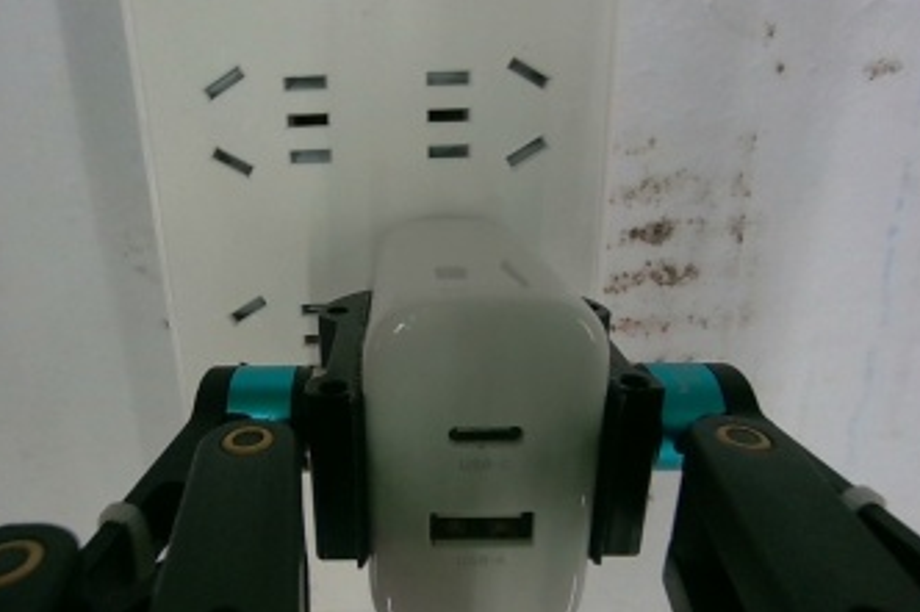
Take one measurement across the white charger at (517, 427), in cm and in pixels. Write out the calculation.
True span ≈ 3.0 cm
Endpoints: (367, 427), (599, 427)
Span in the image = 599 - 367 = 232 px
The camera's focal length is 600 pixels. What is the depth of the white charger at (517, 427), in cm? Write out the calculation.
Distance from the camera = focal length × true span / span in the image = 600 × 3.0 / 232 = 7.8 cm
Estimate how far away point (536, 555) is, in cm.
8.1
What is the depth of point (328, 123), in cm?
10.8
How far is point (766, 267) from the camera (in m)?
0.15
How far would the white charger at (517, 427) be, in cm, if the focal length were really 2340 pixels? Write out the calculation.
Distance from the camera = focal length × true span / span in the image = 2340 × 3.0 / 232 = 30.3 cm
